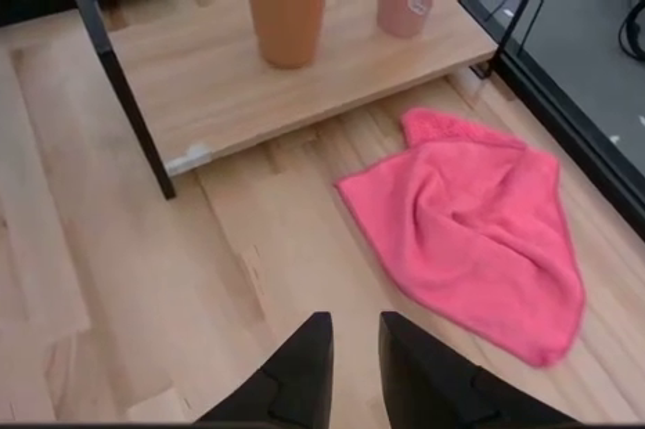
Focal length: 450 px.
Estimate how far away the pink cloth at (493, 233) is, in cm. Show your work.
True size ≈ 23.3 cm
Opposite edges: (373, 167), (581, 282)
Size in the image = √((581 - 373)² + (282 - 167)²) = 238 px
Depth = focal length · true size / size in the image = 450 · 23.3 / 238 = 44.1 cm
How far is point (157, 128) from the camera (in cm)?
43.3
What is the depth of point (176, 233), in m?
0.437
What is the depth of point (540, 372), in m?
0.402
